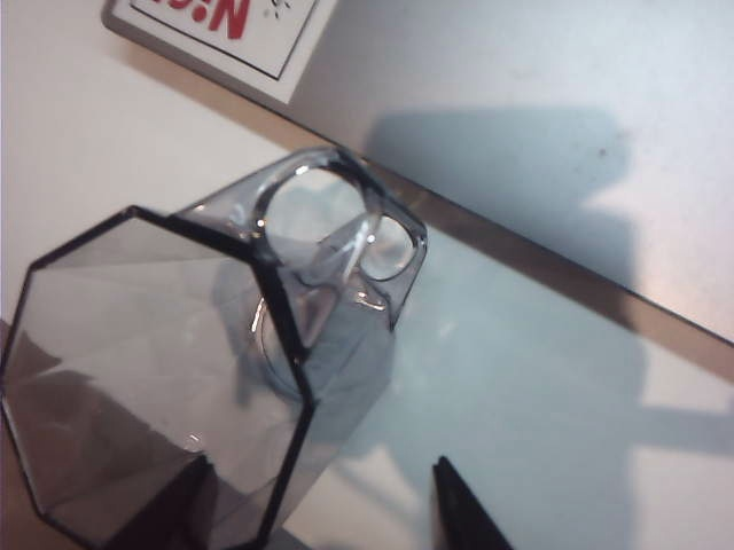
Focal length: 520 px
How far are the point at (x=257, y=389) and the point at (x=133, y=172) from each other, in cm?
approximately 11.2 centimetres
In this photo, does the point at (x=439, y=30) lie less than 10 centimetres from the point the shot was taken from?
no
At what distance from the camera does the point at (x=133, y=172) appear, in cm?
approximately 23.6 centimetres
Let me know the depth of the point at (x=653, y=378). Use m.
approximately 0.176 metres
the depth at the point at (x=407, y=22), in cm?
approximately 17.9 centimetres
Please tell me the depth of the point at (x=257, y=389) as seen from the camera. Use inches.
approximately 8.6 inches
